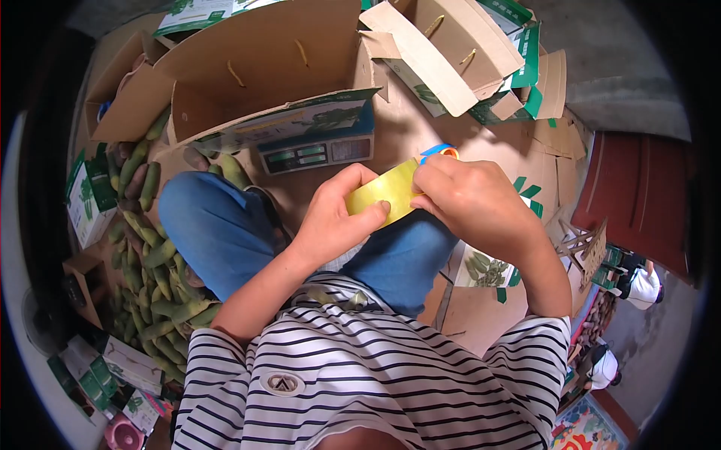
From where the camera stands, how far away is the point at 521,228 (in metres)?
0.15

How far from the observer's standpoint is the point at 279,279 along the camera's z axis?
230 mm

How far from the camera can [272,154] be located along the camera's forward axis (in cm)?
60.3

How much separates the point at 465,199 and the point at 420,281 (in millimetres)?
244

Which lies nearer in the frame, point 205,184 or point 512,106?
point 205,184

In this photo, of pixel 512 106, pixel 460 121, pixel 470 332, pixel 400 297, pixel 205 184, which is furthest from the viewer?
pixel 470 332

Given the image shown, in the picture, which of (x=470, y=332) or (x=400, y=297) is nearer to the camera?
(x=400, y=297)

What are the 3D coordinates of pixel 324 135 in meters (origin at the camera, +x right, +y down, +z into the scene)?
(-0.073, -0.257, 0.583)

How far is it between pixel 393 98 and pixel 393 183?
1.975 feet

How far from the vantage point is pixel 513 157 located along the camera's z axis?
742 mm

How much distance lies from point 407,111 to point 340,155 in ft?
0.93

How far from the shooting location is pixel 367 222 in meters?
0.20

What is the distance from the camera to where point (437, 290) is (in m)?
0.87

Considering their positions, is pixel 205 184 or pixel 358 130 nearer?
pixel 205 184

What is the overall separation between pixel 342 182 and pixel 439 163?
0.302 feet

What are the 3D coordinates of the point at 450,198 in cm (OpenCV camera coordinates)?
(7.3, -2.3, 15.8)

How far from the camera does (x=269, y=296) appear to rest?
0.24m

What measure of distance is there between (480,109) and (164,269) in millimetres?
1277

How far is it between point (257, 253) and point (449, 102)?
51.9cm

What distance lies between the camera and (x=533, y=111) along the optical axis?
440 mm

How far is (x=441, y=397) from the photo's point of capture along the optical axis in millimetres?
168

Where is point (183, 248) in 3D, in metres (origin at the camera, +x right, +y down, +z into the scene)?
(-0.267, 0.029, 0.298)

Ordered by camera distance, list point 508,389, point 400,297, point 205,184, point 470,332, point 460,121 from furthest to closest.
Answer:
point 470,332
point 460,121
point 400,297
point 205,184
point 508,389
